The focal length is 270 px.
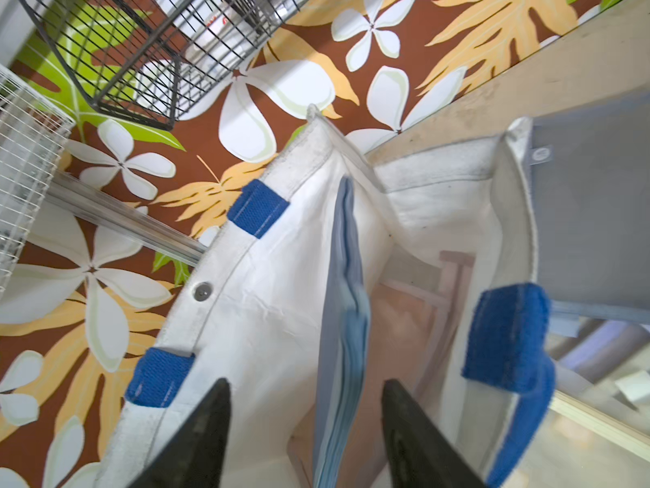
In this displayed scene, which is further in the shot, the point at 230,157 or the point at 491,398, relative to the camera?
the point at 230,157

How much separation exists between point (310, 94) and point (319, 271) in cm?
25.3

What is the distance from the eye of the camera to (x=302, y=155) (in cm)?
20.2

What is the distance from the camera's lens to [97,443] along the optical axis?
33.6 cm

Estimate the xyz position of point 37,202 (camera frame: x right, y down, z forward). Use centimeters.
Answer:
(-26.8, -3.6, 23.6)

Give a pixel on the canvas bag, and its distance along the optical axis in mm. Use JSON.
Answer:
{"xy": [267, 295], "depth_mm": 258}

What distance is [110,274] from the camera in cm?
42.9

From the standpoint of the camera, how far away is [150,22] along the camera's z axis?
0.273 m

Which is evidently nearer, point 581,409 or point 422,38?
point 581,409

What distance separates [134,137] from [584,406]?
58.0 centimetres

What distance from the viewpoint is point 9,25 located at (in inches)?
9.05

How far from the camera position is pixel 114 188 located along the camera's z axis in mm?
435

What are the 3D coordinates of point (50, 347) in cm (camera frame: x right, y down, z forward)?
(-35.4, 12.4, 32.8)

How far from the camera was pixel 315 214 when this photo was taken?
239 millimetres

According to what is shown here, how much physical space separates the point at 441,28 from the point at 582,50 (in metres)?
0.178

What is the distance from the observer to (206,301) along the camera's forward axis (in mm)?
217

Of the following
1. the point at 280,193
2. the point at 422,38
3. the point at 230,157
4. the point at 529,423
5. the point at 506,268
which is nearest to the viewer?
the point at 529,423

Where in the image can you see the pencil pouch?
(342,295)

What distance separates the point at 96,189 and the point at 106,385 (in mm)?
286
